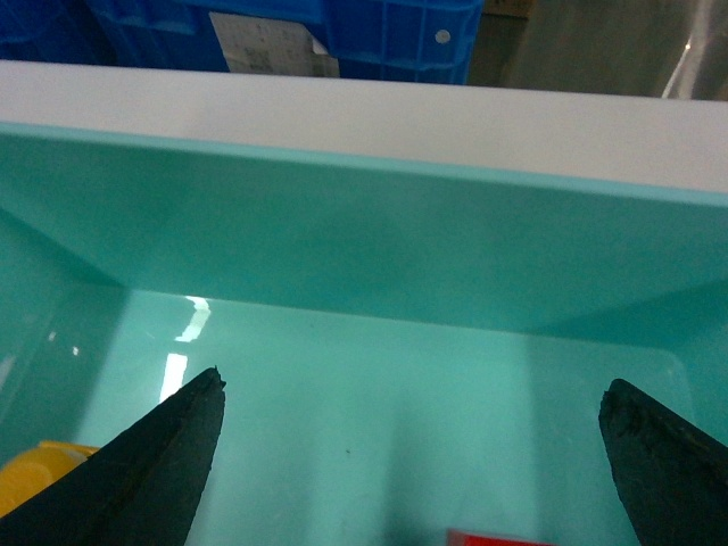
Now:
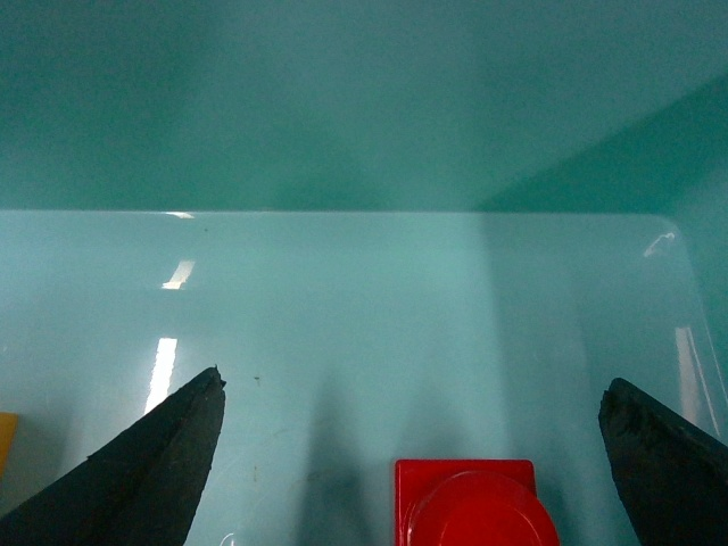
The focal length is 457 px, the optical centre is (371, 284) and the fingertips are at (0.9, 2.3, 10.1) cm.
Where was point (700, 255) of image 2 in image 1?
[696, 382]
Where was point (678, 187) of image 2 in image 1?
[683, 334]
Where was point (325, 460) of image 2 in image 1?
[396, 523]
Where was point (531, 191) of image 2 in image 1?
[570, 326]
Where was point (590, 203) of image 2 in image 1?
[617, 338]
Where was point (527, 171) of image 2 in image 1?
[567, 314]
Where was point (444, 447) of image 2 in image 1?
[487, 524]
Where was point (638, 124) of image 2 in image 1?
[655, 299]
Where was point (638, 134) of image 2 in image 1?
[655, 304]
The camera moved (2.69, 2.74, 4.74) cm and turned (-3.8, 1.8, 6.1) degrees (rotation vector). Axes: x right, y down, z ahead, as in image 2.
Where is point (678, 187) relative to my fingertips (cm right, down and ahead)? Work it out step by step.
Same point in image 1: (683, 334)
Lens distortion: small
Corrected for the turn = (683, 334) rotated by (3.8, -1.8, -6.1) degrees = (663, 271)
Disparity in y = 271 - 187 = 84 px
Pixels from centre = 271 - 284 = -13 px
Depth = (focal length * move down - pixels from centre * move ahead) / disparity = (457 * 2.74 - (-13) * 4.74) / 84 = (1252.18 - (-61.62)) / 84 = 1313.8 / 84 = 15.6 cm
Right of the camera = (x - centre x) * depth / focal length = (678 - 371) * 15.6 / 457 = 10.5 cm
Down from the camera = (y - centre y) * depth / focal length = (187 - 284) * 15.6 / 457 = -3.3 cm
From the fingertips = (right, down, depth) - fingertips = (10.5, -3.3, 15.6) - (0.9, 2.3, 10.1) = (9.6, -5.6, 5.5) cm
Between the fingers? no
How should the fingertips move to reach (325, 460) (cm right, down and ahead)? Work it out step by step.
Same point in image 1: (396, 523)
Lens distortion: small
Corrected for the turn = (396, 523) rotated by (3.8, -1.8, -6.1) degrees = (404, 482)
Disparity in x = 404 - 325 = 79 px
Pixels from centre = 404 - 371 = 33 px
Depth = (focal length * move right - pixels from centre * move ahead) / disparity = (457 * 2.69 - 33 * 4.74) / 79 = (1229.33 - 156.42) / 79 = 1072.91 / 79 = 13.6 cm
Right of the camera = (x - centre x) * depth / focal length = (325 - 371) * 13.6 / 457 = -1.4 cm
Down from the camera = (y - centre y) * depth / focal length = (460 - 284) * 13.6 / 457 = 5.2 cm
From the fingertips = (right, down, depth) - fingertips = (-1.4, 5.2, 13.6) - (0.9, 2.3, 10.1) = (-2.3, 2.9, 3.5) cm
Between the fingers? no
